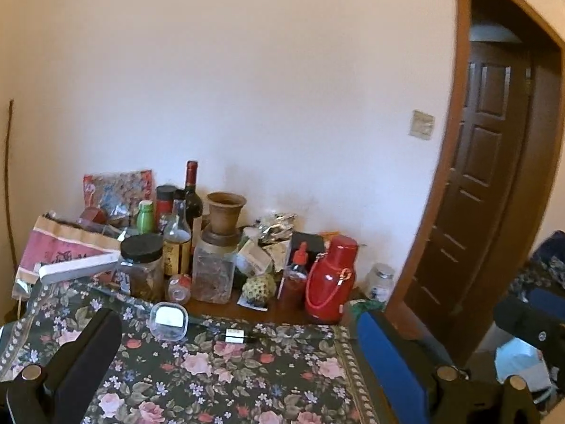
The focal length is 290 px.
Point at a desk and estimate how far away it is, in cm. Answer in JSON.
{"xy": [287, 316], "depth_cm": 64.3}
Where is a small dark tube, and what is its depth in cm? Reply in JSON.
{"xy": [239, 335], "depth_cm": 53.8}
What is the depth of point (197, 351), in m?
0.52
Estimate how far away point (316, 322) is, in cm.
61.7
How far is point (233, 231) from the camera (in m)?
0.61
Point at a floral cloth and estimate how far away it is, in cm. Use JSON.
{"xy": [220, 422], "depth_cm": 38.1}
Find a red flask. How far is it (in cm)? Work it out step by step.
Location: (332, 280)
Edges: (308, 271), (353, 286)
Size in pixels = √((353 - 308)² + (286 - 271)²) = 47 px
Real size ≈ 10.3 cm
Distance = focal length · real size / size in pixels = 290 · 10.3 / 47 = 63.6 cm
